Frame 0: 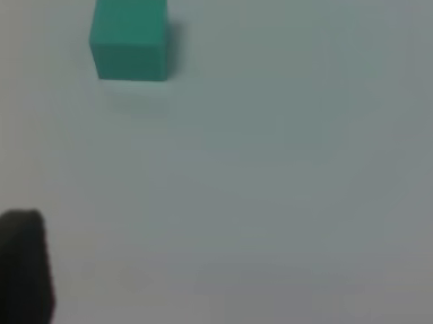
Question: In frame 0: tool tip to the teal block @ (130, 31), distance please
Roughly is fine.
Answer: 27 centimetres.

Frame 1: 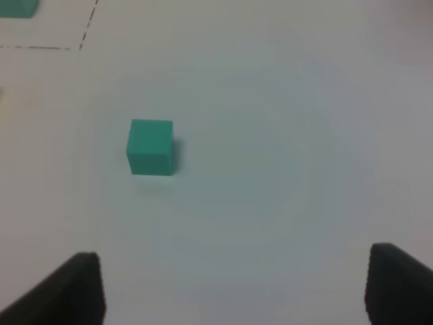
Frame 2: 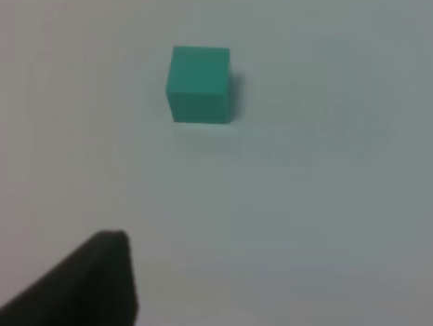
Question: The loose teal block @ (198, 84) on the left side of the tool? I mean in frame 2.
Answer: Yes.

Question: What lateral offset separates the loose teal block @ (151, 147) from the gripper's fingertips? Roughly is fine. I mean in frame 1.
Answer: 6 centimetres to the left.

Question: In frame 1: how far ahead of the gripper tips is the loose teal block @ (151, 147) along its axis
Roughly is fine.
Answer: 26 centimetres.

